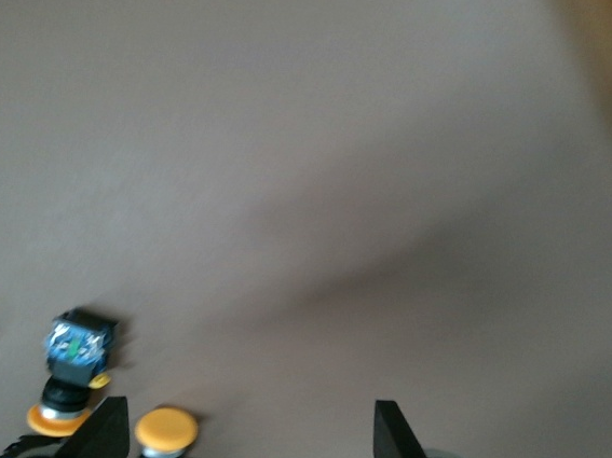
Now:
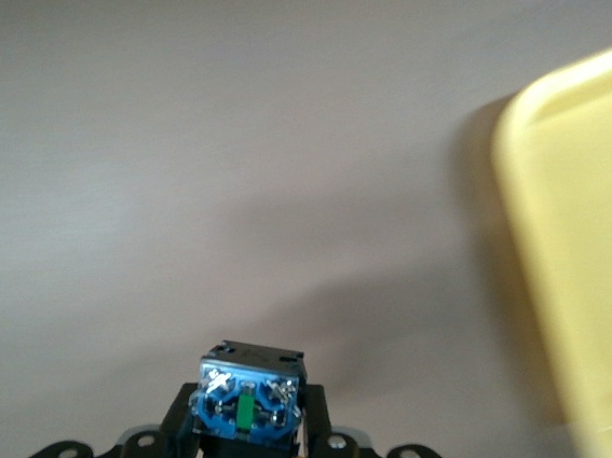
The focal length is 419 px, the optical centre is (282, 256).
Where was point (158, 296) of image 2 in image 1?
[227, 101]
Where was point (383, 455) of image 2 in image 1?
on the gripper
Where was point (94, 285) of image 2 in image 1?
[164, 102]
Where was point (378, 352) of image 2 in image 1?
[455, 118]
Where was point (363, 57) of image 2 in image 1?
out of view
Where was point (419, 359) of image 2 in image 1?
[498, 117]
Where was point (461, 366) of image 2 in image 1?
[543, 117]
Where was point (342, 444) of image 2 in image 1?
on the gripper
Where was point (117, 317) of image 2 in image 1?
[191, 131]
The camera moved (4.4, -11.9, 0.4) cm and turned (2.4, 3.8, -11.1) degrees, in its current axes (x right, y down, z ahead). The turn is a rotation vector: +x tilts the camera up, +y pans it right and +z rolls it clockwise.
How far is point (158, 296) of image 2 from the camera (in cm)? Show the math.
In image 1: (227, 101)
Lens distortion: small
Corrected for the turn = (227, 101) rotated by (-2.4, -3.8, 11.1) degrees = (229, 109)
Shift in y = 109 − 296 = -187 px
Pixels from centre = 109 − 256 = -147 px
Depth = (focal length × move down − pixels from centre × move ahead) / shift = (419 × (-11.9) − (-147) × 0.4) / (-187) = (-4986.1 − (-58.8)) / (-187) = -4927.3 / (-187) = 26.3 cm
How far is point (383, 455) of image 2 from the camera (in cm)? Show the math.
In image 1: it moves with the camera, so can't triangulate
Depth by eye ≈ 28.2 cm
